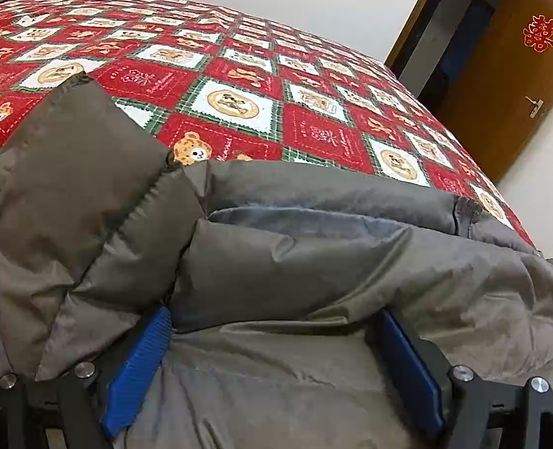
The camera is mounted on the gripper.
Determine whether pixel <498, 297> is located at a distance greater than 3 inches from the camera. Yes.
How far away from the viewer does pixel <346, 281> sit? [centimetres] 10.5 centimetres.
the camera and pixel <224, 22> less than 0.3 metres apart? No.
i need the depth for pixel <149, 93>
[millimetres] 224 millimetres.
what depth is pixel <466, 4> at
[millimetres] 2403 millimetres.
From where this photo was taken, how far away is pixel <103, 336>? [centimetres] 8.4 centimetres.
